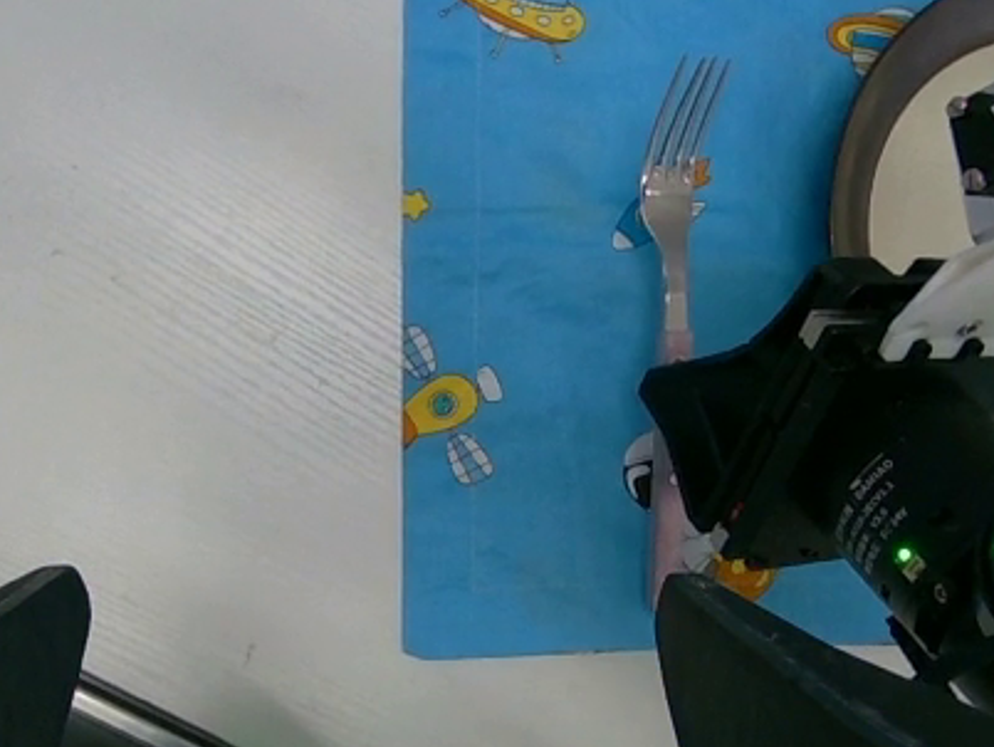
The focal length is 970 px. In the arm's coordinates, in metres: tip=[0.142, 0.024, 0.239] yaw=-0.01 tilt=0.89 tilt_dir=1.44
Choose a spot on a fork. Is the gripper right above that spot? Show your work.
Fork: pixel (678, 191)
Spot straight below the gripper: (302, 518)
Error right in the picture ≈ 0.154 m
Error up in the picture ≈ 0.136 m
Picture right, in the arm's axes = (cos(yaw), sin(yaw)) = (cos(-0.01), sin(-0.01)) = (1.000, -0.010)
Picture up, in the arm's axes = (-sin(yaw), cos(yaw)) = (0.010, 1.000)
Move = error right × picture right + error up × picture up = 0.154 × (1.000, -0.010) + 0.136 × (0.010, 1.000) = (0.155, 0.134) m
New position = tip + move = (0.142, 0.024) + (0.155, 0.134) = (0.297, 0.158) m
Distance to move = √(0.155² + 0.134²) = 0.205 m
Lined up (within 0.02 m)? 0.205 ≥ 0.02, so no
